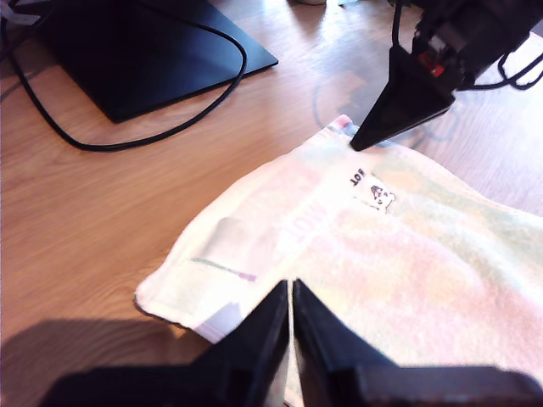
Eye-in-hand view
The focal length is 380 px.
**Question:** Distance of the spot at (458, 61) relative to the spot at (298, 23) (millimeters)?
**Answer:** 247 millimeters

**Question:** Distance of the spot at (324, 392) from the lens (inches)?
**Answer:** 3.1 inches

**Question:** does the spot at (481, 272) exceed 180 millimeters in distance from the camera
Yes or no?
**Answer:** yes

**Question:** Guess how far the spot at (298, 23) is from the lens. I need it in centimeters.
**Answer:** 46.6 centimeters

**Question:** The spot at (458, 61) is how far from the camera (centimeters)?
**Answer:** 27.6 centimeters

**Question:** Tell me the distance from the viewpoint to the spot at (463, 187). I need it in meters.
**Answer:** 0.343 meters

